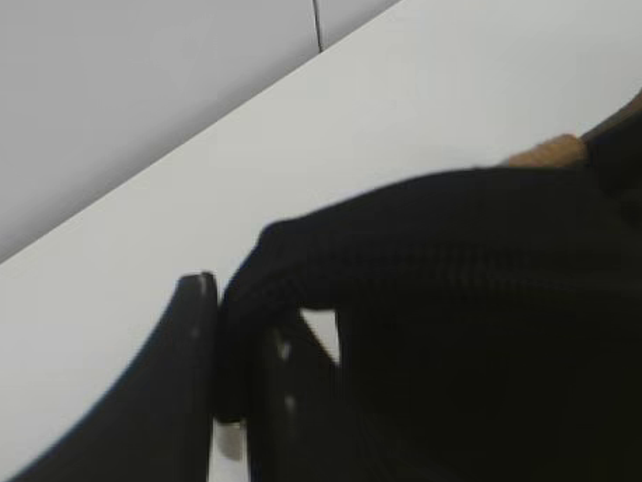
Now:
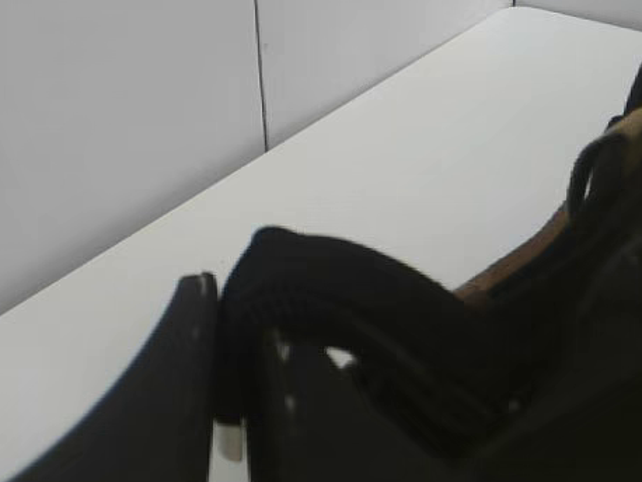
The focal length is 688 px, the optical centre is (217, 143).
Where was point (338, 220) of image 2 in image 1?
[396, 117]
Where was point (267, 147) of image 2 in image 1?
[320, 47]
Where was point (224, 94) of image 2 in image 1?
out of view
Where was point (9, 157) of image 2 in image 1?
[56, 65]
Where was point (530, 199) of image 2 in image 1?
[604, 85]
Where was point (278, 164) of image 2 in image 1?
[331, 64]
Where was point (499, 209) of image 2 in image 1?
[570, 97]
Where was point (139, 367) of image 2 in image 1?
on the gripper
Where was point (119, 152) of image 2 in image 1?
[167, 56]
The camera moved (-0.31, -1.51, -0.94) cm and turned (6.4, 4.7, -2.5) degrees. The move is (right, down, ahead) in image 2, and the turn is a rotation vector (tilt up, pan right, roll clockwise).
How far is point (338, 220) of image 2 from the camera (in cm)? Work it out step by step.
In image 1: (396, 117)
Lens distortion: small
Without the rotation = (396, 117) rotated by (-6.4, -4.7, 2.5) degrees = (336, 200)
Parallax in y = 200 - 220 = -20 px
Pixels from centre = 200 - 143 = 57 px
Depth = (focal length · move down - pixels from centre · move ahead) / parallax = (688 · (-1.51) - 57 · (-0.94)) / (-20) = (-1038.88 - (-53.58)) / (-20) = -985.3 / (-20) = 49.3 cm
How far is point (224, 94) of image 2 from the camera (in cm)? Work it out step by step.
In image 1: out of view, so can't triangulate
Depth by eye ≈ 53.3 cm
